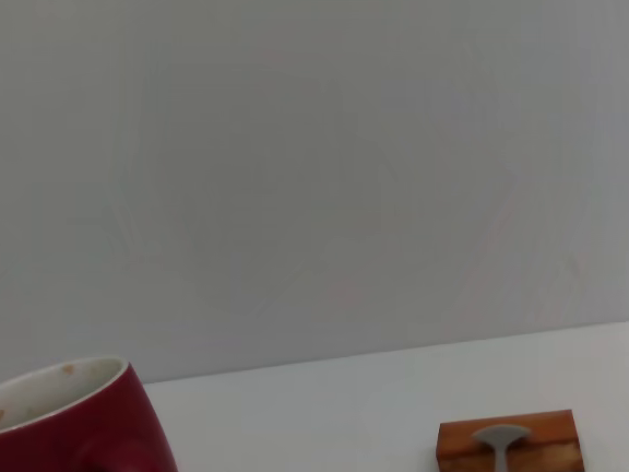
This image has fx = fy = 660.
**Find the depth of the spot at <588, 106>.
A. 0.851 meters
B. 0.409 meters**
B

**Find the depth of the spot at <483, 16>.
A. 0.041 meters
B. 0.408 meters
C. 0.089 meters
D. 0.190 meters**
B

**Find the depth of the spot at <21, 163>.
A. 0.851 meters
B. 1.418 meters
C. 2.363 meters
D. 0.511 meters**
D

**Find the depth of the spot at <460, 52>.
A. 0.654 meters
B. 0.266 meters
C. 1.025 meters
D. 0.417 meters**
D

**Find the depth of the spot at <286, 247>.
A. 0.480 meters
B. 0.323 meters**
A

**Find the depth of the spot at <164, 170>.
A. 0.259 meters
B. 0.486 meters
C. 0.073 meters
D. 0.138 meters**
B

